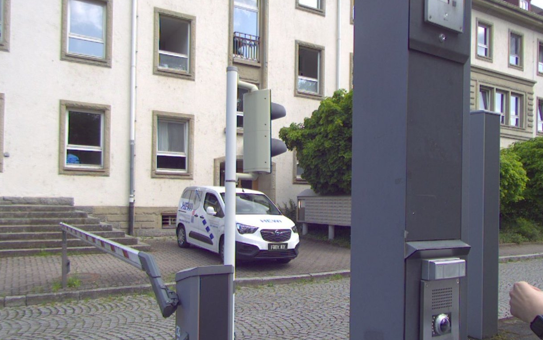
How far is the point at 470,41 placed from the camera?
138 centimetres

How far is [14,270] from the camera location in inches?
322

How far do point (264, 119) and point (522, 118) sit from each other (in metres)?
27.9

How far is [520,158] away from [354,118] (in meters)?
20.9

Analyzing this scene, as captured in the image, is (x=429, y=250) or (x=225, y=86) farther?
(x=429, y=250)

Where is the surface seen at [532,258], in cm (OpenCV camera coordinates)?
(752, 248, 1273)

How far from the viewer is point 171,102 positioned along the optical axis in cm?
1563

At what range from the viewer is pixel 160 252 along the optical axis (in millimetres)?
10842

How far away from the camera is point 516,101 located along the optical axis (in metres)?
26.7

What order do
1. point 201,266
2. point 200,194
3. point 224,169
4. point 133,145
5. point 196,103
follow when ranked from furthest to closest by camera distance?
point 196,103 > point 133,145 > point 200,194 > point 201,266 > point 224,169

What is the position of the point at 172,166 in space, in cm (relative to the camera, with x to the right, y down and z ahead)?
(-356, -13, 1565)

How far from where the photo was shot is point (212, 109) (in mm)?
16430

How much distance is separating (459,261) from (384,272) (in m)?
6.19

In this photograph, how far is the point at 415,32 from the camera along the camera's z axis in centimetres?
126

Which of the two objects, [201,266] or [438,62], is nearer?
[438,62]

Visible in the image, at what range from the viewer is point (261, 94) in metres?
3.13

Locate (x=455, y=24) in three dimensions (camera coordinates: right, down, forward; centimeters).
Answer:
(54, -40, 131)

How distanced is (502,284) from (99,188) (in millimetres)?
11774

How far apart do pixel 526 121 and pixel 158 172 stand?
2264cm

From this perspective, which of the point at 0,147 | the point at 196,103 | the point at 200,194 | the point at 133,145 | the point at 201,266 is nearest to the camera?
the point at 201,266

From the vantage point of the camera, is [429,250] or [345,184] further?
[429,250]

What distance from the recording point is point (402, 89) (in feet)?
3.92

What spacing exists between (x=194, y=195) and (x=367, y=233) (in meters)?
6.21
